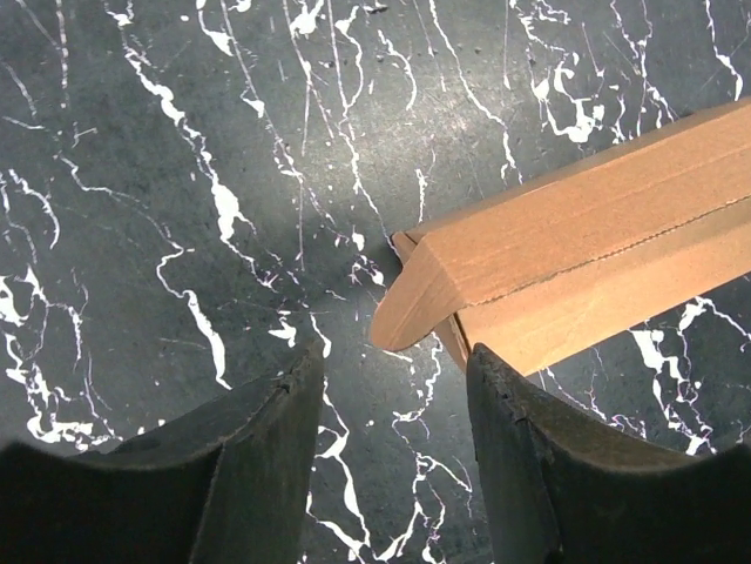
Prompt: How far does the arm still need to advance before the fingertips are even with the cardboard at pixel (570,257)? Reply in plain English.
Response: Only counting the approach direction, the cardboard at pixel (570,257) is forward of the fingertip plane by 1.8 centimetres.

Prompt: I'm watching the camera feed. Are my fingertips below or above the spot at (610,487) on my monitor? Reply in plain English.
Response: In the picture, the fingertips are above the spot at (610,487).

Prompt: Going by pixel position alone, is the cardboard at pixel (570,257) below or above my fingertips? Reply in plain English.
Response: The cardboard at pixel (570,257) appears above the fingertips in the shot.

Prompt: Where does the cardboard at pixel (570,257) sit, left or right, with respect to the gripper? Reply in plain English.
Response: To center on the cardboard at pixel (570,257), the arm must translate right.

